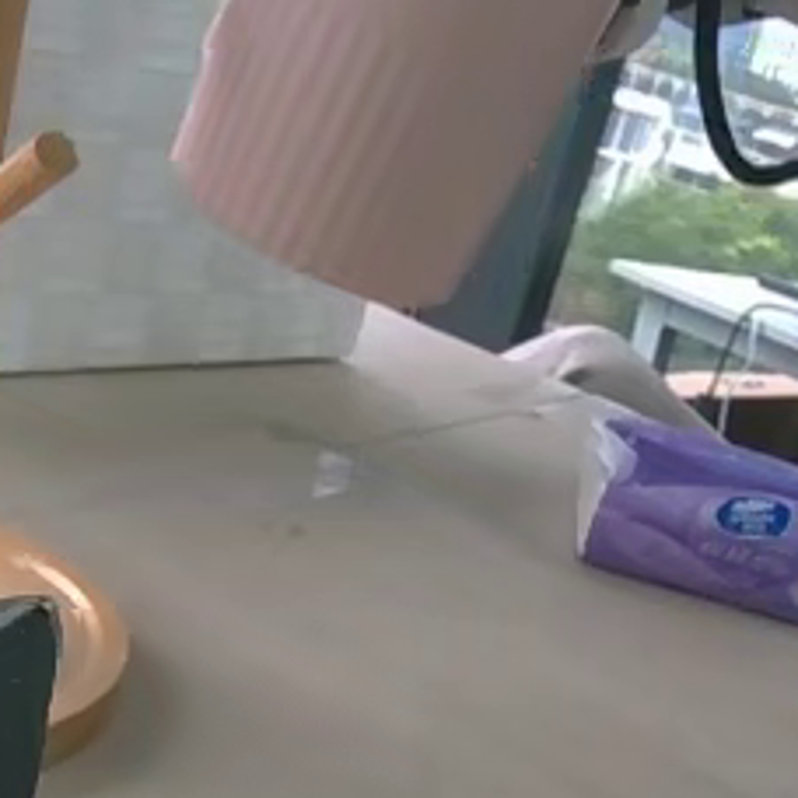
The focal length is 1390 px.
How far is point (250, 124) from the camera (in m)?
0.34
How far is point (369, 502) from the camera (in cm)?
55.9
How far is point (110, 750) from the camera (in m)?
0.34
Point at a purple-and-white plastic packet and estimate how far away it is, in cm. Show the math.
Pixel: (684, 509)
Edges: (724, 604), (767, 456)
Apparent size = √((767 - 724)² + (604 - 456)²) = 154 px
Physical size ≈ 6.3 cm
Depth = focal length · physical size / apparent size = 1390 · 6.3 / 154 = 56.9 cm
